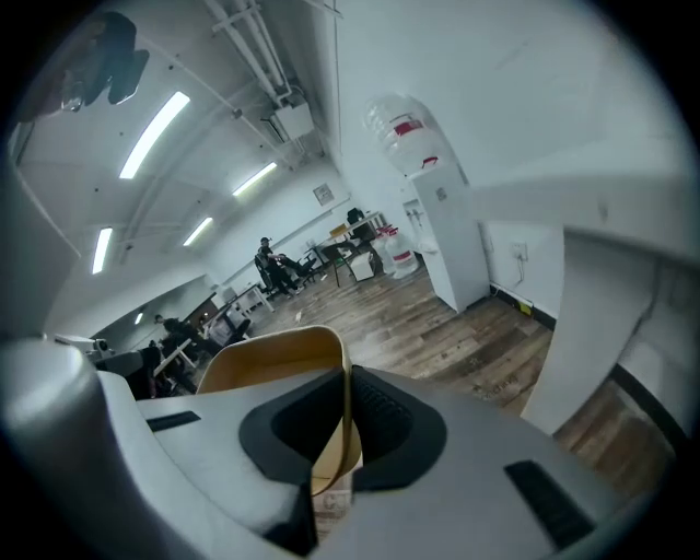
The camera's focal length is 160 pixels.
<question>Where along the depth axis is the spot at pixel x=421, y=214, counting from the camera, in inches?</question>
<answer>about 30.7 in</answer>
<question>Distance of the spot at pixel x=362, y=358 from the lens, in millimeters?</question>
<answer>about 1045 mm</answer>
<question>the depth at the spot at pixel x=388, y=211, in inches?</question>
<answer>about 87.0 in</answer>
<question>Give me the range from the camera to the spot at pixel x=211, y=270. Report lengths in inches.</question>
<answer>about 189.1 in</answer>
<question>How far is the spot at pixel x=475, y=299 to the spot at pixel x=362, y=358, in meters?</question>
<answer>about 0.829 m</answer>
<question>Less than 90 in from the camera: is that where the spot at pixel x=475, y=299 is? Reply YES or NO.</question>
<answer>YES</answer>
